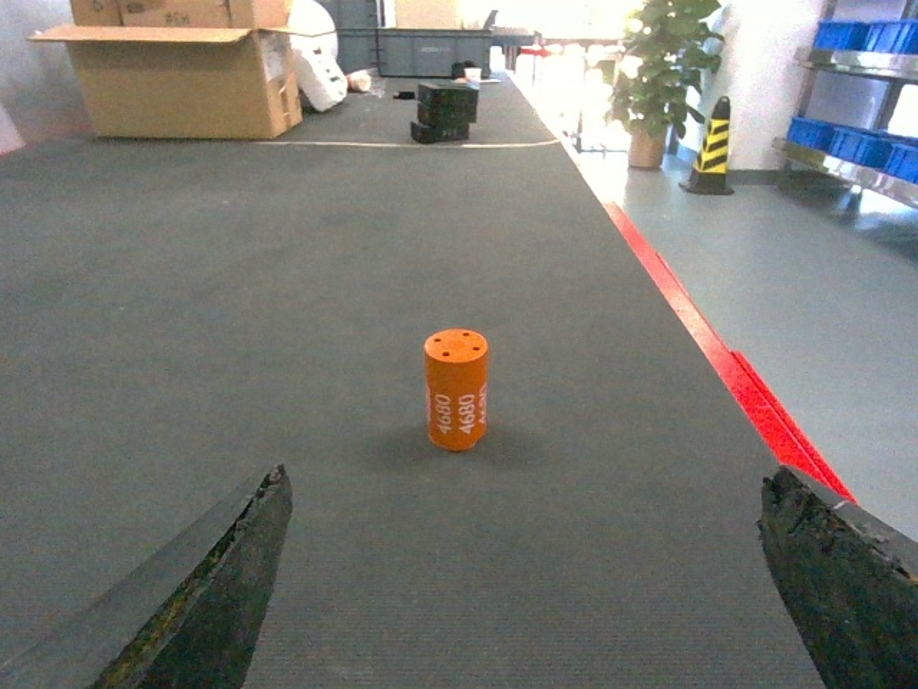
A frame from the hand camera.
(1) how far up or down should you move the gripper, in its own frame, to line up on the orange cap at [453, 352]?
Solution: For the arm to point straight at the orange cap at [453, 352], its up/down shift in the end effector's frame is 4.9 in down.
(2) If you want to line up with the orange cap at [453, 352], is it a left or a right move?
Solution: Aligning the TCP with the orange cap at [453, 352] requires a shift to the left.
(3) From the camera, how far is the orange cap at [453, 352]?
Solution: The orange cap at [453, 352] lies at roughly 15.6 in from the camera.
